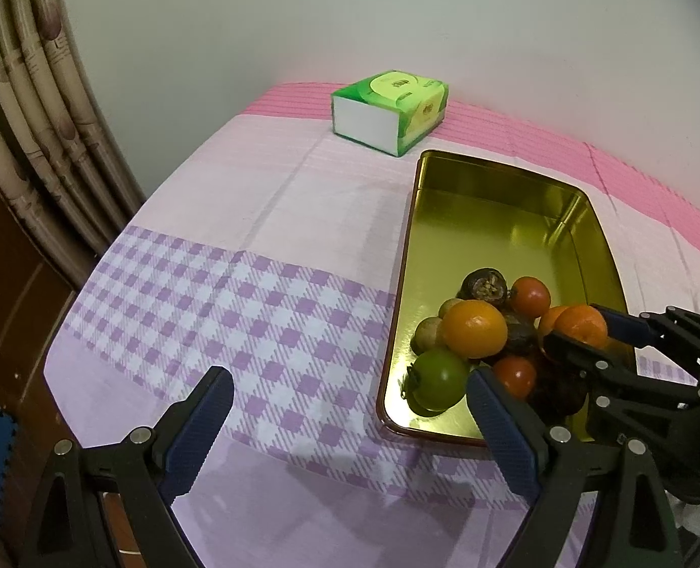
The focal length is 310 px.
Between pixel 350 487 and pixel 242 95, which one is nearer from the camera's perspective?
pixel 350 487

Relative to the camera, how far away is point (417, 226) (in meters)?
0.267

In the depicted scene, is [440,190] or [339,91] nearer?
[440,190]

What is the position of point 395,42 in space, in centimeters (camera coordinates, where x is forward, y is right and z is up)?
(38.2, 7.2, 38.1)

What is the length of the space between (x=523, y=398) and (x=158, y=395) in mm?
251

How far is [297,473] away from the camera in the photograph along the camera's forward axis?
0.163 meters

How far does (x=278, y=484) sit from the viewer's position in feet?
0.520

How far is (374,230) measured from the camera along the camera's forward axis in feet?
0.875

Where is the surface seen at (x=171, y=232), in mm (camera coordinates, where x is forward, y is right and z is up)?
(275, -179, 52)

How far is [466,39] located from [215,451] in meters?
0.573

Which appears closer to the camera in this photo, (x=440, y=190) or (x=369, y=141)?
(x=440, y=190)

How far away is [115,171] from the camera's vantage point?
76.8 cm

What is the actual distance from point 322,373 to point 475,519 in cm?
14.1

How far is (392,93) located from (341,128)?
0.078 m

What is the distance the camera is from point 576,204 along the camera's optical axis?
0.793ft

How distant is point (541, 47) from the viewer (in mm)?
299

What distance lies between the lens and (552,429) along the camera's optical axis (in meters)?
0.067

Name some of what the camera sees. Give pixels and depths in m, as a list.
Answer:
- tablecloth (230, 314): 0.223 m
- orange (579, 327): 0.145 m
